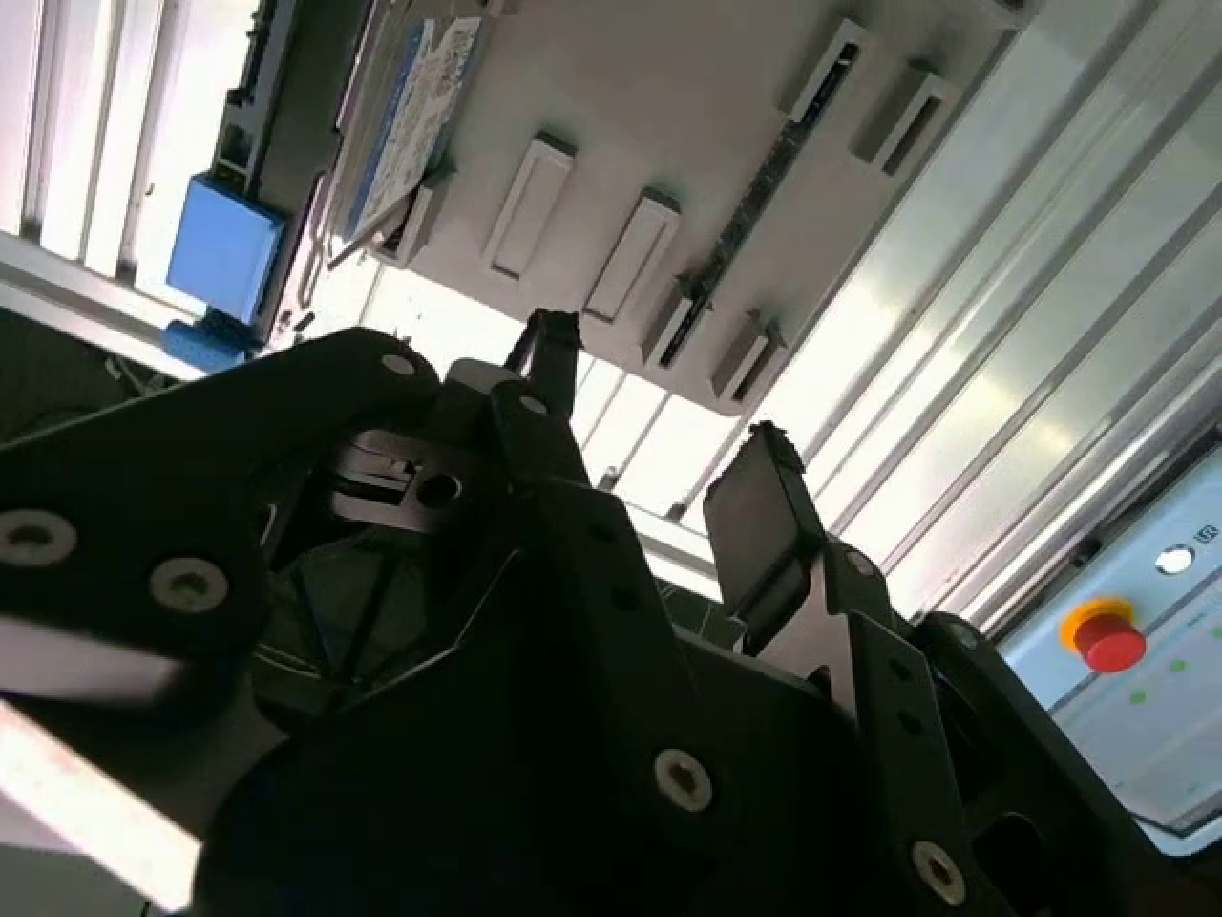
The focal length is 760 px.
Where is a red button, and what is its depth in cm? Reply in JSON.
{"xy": [1110, 640], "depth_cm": 35.2}
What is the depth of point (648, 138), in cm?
28.4
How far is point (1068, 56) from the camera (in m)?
0.275
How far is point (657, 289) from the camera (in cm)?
31.4
